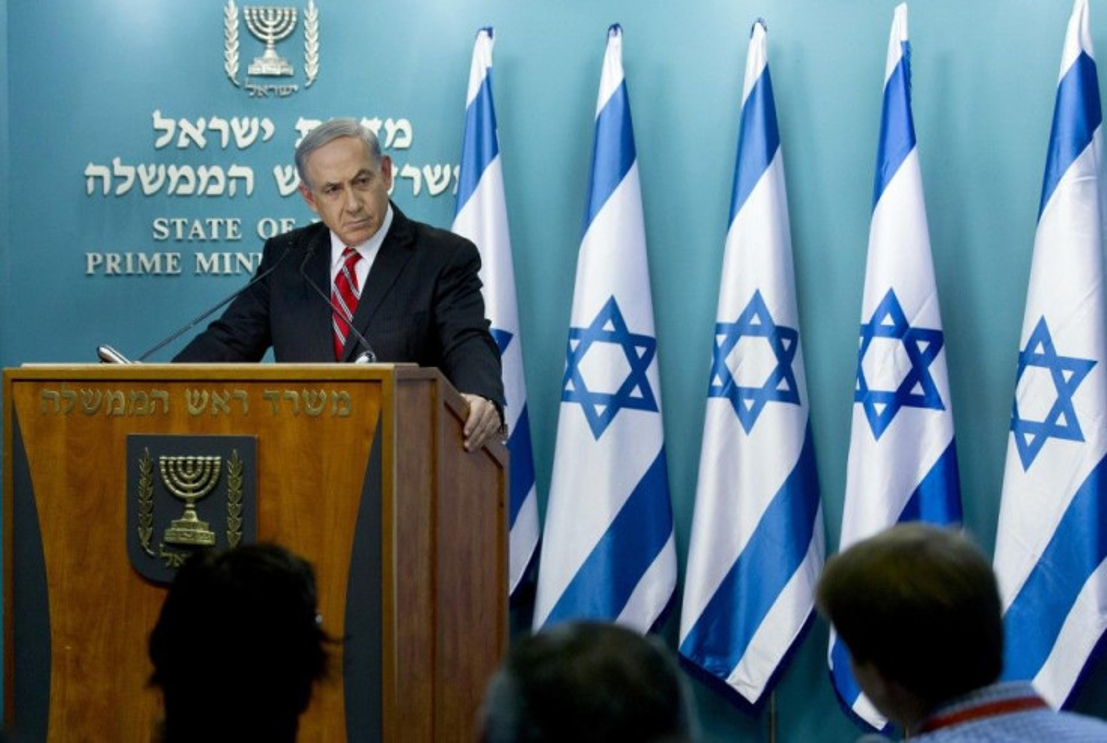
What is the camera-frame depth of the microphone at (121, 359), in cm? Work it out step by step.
Opposite edges: (96, 353), (273, 270)
Physical size across the line of sight: about 39.8 cm
Apparent size = sqrt((273 - 96)^2 + (353 - 270)^2) = 195 px
Focal length: about 3080 px
Distance = focal length * physical size / apparent size = 3080 * 39.8 / 195 = 628.6 cm
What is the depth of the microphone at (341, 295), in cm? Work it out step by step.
Opposite edges: (345, 247), (357, 363)
Physical size across the line of sight: about 26.3 cm
Apparent size = sqrt((357 - 345)^2 + (363 - 247)^2) = 117 px
Distance = focal length * physical size / apparent size = 3080 * 26.3 / 117 = 692.3 cm
